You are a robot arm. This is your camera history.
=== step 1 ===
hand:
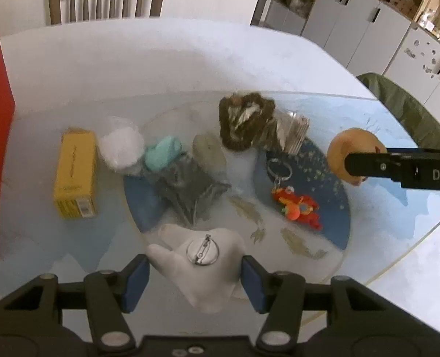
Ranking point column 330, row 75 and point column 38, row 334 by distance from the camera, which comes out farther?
Point column 330, row 75 is further away.
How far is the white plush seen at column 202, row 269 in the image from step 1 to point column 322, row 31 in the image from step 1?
Looks like 259.9 centimeters.
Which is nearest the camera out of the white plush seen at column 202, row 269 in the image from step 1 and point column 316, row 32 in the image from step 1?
That's the white plush seen at column 202, row 269 in the image from step 1.
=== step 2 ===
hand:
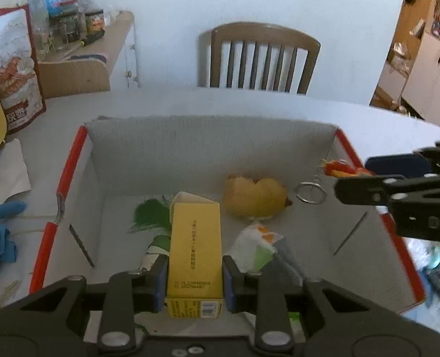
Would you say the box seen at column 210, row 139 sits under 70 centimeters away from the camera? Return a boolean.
True
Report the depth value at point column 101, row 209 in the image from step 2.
Close to 28.6 centimeters.
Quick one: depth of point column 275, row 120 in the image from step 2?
That's 27.1 centimeters.
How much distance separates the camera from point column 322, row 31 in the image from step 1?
Point column 322, row 31 in the image from step 1 sits about 210.2 centimeters away.
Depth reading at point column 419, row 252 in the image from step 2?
27.4 centimeters or so.
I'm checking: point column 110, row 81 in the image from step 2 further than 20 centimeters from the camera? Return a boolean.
True
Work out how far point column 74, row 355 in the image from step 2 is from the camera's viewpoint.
Depth: 4.5 centimeters.
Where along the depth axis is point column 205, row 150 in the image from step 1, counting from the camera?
It's 25.4 centimeters away.
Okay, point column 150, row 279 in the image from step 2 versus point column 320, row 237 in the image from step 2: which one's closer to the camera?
That would be point column 150, row 279 in the image from step 2.
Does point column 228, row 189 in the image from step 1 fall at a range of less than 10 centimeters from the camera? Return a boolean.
False
